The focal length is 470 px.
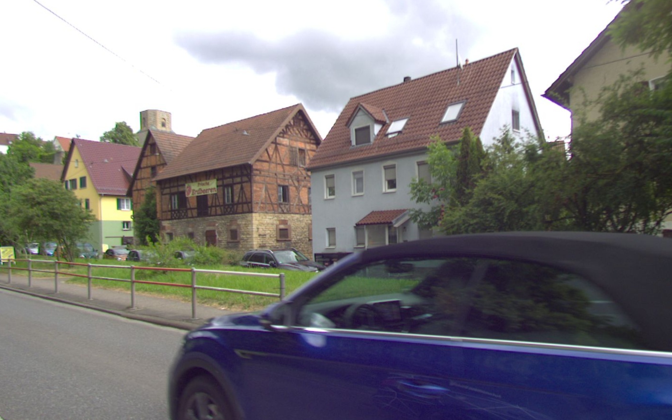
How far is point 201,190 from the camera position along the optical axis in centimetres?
3638

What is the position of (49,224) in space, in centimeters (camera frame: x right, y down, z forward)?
(-1308, 66, 2257)

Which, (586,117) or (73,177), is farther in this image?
(73,177)

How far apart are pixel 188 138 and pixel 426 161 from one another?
3258 cm

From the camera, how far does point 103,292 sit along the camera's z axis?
14.5 metres

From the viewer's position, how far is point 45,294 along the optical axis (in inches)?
573

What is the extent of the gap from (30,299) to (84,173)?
5192 cm

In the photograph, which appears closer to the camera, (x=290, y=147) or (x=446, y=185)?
(x=446, y=185)

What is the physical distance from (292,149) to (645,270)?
1367 inches

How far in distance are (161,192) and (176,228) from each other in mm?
3684

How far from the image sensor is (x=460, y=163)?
1837 cm

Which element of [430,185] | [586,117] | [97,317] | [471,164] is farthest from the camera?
[430,185]

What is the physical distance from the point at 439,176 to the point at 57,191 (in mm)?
18241

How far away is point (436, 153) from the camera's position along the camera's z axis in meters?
19.4

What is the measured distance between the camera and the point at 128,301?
12192mm

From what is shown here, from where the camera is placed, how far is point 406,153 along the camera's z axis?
22.7m

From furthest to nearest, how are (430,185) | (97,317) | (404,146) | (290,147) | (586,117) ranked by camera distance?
(290,147)
(404,146)
(430,185)
(97,317)
(586,117)

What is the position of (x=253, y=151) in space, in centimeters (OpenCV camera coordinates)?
(-563, -390, 3335)

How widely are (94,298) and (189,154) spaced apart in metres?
29.0

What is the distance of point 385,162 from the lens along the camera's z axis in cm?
2388

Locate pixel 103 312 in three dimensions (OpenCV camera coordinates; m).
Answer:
(-5.14, 2.22, 10.79)

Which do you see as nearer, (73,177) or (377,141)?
(377,141)

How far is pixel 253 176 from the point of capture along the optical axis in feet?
108
